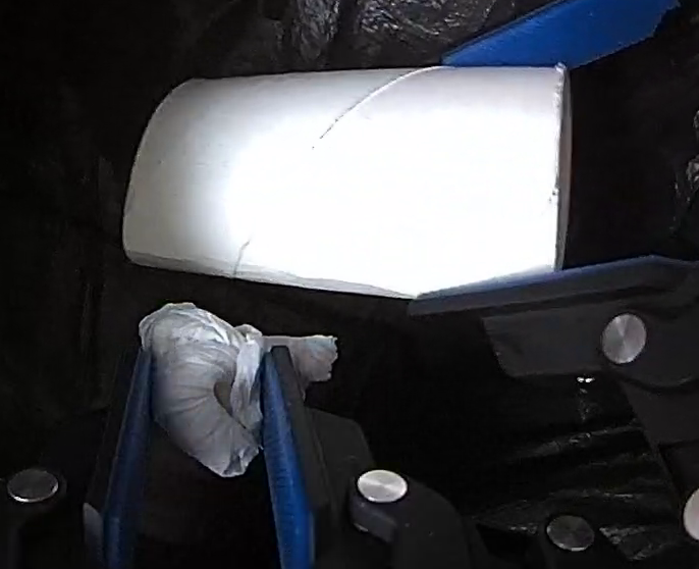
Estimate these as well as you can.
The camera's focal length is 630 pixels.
Work out how far the spot at pixel x=98, y=135 is from the camera's viewpoint. Use a full sentence. The range from the camera to the spot at pixel x=98, y=135 is 208 millimetres.
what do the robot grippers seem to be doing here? holding a tube and a crumpled bag
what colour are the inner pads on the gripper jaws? blue
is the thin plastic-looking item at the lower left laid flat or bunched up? it's bunched up and twisted.
Is the white cardboard tube at pixel x=342, y=179 more than 180 millimetres from where the picture was taken? Write 1 for yes and 0 for no. 0
quick q: the spot at pixel x=402, y=540 under 200 millimetres from the cam? Write 1 for yes and 0 for no. 1
Give an estimate of the distance between the spot at pixel x=402, y=540 and the white cardboard tube at pixel x=342, y=179. Use a full sentence. The spot at pixel x=402, y=540 and the white cardboard tube at pixel x=342, y=179 are 68 millimetres apart.
